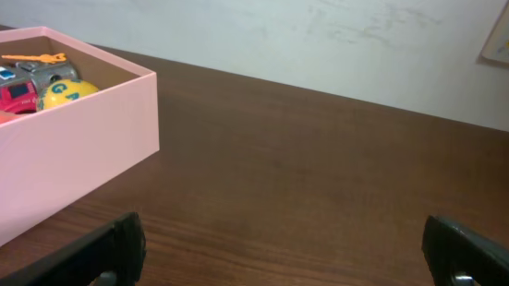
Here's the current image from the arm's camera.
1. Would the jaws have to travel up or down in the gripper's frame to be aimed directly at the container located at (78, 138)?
down
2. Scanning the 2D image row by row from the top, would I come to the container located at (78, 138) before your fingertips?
yes
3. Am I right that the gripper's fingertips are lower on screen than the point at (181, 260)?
no
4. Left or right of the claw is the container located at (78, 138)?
left
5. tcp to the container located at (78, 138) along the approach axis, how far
0.158 m
